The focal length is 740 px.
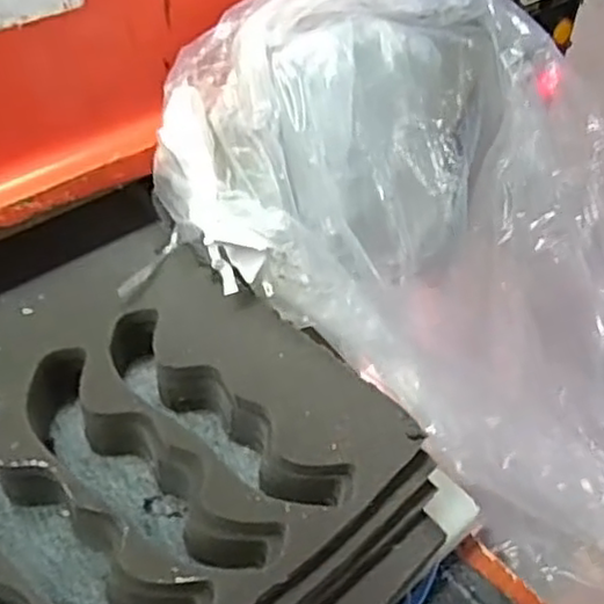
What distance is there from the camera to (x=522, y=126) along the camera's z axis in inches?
23.07

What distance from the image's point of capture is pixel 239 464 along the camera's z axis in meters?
0.553

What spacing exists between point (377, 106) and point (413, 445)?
24.0cm

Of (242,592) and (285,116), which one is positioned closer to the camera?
(242,592)

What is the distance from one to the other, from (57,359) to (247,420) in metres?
0.135

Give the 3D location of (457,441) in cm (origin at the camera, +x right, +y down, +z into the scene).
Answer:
(11.1, 9.9, 51.2)

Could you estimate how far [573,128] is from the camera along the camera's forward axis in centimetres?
55.8

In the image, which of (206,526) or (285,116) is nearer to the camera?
(206,526)

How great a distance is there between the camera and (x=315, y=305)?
0.517 meters

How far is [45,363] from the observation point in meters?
0.541

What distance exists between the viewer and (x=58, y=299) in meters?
0.576

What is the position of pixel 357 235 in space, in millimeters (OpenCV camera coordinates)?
(45, -50, 565)

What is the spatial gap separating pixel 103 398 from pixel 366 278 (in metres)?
0.197

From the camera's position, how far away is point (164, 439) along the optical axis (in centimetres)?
50.7

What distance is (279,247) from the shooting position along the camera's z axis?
50.2cm

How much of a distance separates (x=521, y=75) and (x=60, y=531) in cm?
47.2

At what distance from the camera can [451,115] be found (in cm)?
55.9

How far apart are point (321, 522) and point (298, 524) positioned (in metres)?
0.014

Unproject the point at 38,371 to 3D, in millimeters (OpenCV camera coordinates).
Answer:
(-171, 47, 539)

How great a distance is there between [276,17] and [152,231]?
0.648ft
